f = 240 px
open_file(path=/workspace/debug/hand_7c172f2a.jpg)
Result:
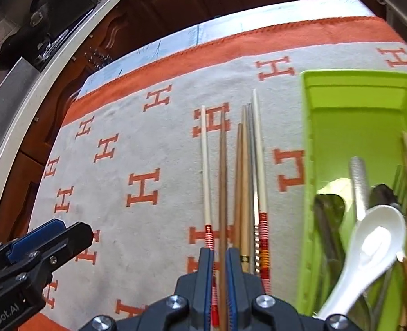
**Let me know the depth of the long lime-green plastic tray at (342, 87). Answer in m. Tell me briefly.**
0.193 m.

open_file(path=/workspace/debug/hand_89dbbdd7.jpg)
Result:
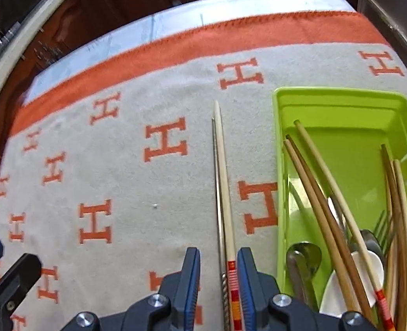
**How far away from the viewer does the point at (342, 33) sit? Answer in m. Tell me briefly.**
The camera is 0.239 m from the point at (342, 33).

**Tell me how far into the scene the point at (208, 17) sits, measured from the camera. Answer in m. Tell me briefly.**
Close to 0.320 m.

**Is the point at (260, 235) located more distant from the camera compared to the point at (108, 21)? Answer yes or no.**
No

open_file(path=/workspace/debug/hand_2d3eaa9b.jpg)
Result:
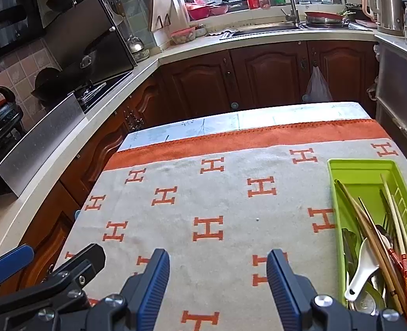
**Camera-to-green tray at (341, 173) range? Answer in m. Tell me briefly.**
About 0.328 m.

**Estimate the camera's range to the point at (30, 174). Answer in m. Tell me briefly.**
0.469 m from the camera.

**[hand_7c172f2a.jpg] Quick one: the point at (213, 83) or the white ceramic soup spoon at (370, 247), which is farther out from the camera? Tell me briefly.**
That would be the point at (213, 83).

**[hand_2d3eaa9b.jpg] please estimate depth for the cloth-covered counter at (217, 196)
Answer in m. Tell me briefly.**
The cloth-covered counter at (217, 196) sits about 0.395 m away.

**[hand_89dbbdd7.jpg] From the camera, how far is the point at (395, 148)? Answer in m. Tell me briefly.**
0.157 m or so.

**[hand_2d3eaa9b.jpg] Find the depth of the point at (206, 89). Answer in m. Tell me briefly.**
About 1.165 m from the camera.

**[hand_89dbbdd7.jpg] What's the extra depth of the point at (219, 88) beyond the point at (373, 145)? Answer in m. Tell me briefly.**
The point at (219, 88) is 0.072 m farther back.

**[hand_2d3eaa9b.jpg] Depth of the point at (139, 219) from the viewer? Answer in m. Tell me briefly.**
Depth: 0.404 m.

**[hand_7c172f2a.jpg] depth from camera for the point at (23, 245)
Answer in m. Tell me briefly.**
I'd say 0.143 m.

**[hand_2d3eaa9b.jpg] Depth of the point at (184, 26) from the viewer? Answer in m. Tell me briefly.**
The depth is 1.379 m.

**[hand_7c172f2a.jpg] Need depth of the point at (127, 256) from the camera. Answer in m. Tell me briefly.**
Around 0.236 m.

